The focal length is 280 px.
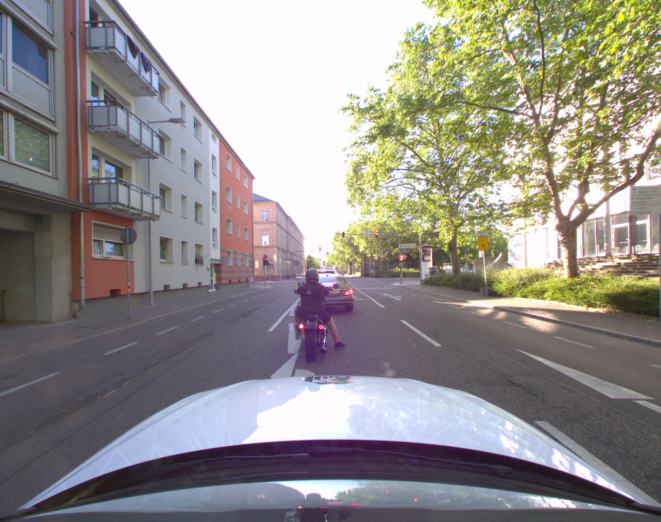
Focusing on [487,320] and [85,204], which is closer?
[487,320]

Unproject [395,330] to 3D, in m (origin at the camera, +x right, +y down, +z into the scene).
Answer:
(1.62, 1.75, 7.12)

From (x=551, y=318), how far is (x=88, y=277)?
15464mm

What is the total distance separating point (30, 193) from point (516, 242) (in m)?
39.4

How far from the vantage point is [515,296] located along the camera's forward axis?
13.4 meters

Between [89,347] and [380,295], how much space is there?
46.0 ft

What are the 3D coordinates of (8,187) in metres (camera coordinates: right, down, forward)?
(-7.82, -1.75, 6.65)

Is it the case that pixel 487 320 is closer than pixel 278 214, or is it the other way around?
pixel 487 320

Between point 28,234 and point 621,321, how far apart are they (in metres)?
17.8

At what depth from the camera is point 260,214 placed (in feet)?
160

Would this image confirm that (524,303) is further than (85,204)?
Yes

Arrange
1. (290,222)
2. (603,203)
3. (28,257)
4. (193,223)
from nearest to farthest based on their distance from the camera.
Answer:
(28,257) → (603,203) → (193,223) → (290,222)

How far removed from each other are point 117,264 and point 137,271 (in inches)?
49.9

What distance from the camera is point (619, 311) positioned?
8.70m

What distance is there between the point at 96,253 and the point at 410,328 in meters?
11.7

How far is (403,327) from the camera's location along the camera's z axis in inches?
294

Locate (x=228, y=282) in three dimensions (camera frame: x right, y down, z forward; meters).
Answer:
(-8.70, 1.81, 23.53)

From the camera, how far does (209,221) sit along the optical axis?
20.1 metres

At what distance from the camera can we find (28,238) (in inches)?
349

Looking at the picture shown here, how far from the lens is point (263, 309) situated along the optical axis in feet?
39.1

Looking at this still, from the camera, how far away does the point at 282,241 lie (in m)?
55.6

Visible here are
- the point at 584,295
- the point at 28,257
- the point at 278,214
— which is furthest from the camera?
the point at 278,214

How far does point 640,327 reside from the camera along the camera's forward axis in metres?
6.98
